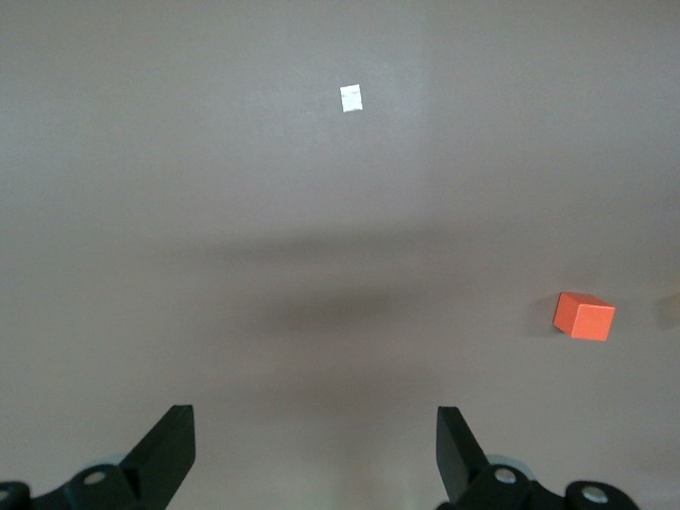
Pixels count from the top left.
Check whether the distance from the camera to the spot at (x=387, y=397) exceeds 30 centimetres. yes
